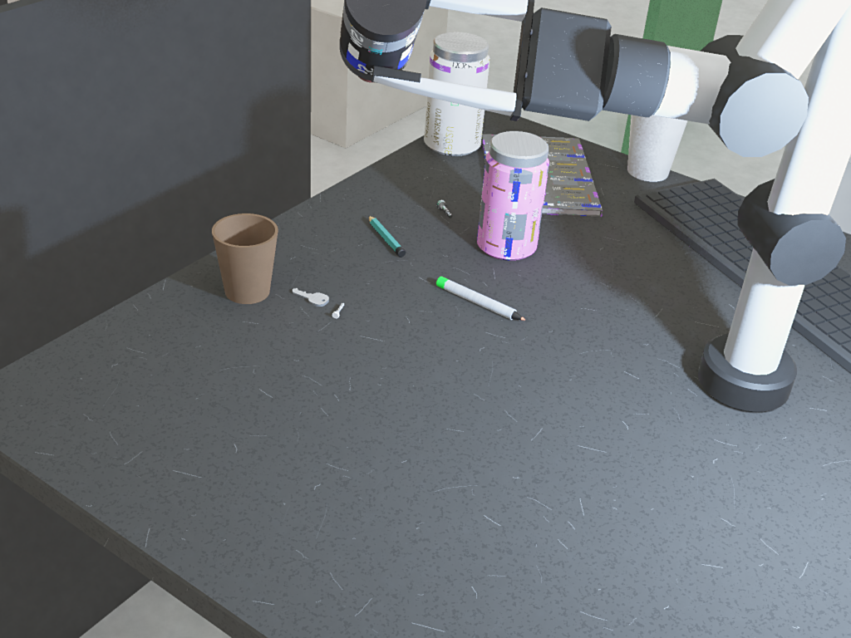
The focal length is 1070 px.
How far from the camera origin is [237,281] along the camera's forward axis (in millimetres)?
1125

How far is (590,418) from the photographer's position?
1.032 metres

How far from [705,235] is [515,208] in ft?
0.835

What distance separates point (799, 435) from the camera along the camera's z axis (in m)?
1.031

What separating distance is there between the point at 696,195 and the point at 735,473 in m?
0.499

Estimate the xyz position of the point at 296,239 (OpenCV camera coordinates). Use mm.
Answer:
(-151, -93, 1259)

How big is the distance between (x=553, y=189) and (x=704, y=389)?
15.72 inches

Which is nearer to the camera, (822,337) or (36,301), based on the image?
(822,337)

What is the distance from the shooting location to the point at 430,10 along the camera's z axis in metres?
3.559

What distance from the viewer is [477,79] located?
139.6cm

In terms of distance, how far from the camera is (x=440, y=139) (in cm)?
144.2

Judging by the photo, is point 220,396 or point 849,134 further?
point 220,396

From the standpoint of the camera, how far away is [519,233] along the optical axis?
1.225m

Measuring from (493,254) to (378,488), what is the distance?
0.400 metres

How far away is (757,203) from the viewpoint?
0.983m

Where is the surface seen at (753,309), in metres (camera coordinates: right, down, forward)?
(0.309, -0.009, 1.013)

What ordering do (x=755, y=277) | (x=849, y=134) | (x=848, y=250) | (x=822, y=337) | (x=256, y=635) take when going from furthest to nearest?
(x=848, y=250) > (x=822, y=337) > (x=755, y=277) > (x=849, y=134) > (x=256, y=635)

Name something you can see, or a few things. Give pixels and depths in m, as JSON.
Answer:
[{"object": "jar", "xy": [450, 119], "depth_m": 1.421}, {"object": "marker", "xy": [479, 299], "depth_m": 1.166}]
